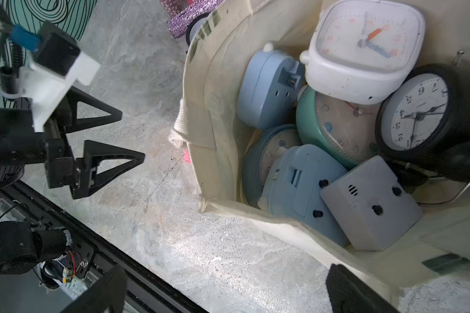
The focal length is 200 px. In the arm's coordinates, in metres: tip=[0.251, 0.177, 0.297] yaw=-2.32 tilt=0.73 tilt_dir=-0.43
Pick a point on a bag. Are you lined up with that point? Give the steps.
Bag: at (271, 10)
Spot straight below the gripper: (268, 228)
Gap right in the image ≈ 0.026 m
Gap up in the image ≈ 0.210 m
Image right, in the arm's axes = (cos(yaw), sin(yaw)) = (cos(-2.32), sin(-2.32)) = (-0.681, -0.732)
Image up, in the arm's axes = (-sin(yaw), cos(yaw)) = (0.732, -0.681)
Move = gap right * image right + gap up * image up = 0.026 * (-0.681, -0.732) + 0.210 * (0.732, -0.681) = (0.136, -0.162) m
New position = tip + move = (0.251, 0.177) + (0.136, -0.162) = (0.387, 0.015) m
Distance to move = sqrt(0.136^2 + (-0.162)^2) = 0.212 m
Lined up (within 0.02 m)? 0.212 >= 0.02, so no
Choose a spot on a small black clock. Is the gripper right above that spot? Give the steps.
Small black clock: at (447, 107)
Spot straight below the gripper: (268, 228)
Gap right in the image ≈ 0.150 m
Gap up in the image ≈ 0.100 m
Image right, in the arm's axes = (cos(yaw), sin(yaw)) = (cos(-2.32), sin(-2.32)) = (-0.681, -0.732)
Image up, in the arm's axes = (-sin(yaw), cos(yaw)) = (0.732, -0.681)
Move = gap right * image right + gap up * image up = 0.150 * (-0.681, -0.732) + 0.100 * (0.732, -0.681) = (-0.029, -0.178) m
New position = tip + move = (0.251, 0.177) + (-0.029, -0.178) = (0.222, -0.001) m
Distance to move = sqrt((-0.029)^2 + (-0.178)^2) = 0.180 m
Lined up (within 0.02 m)? 0.180 >= 0.02, so no
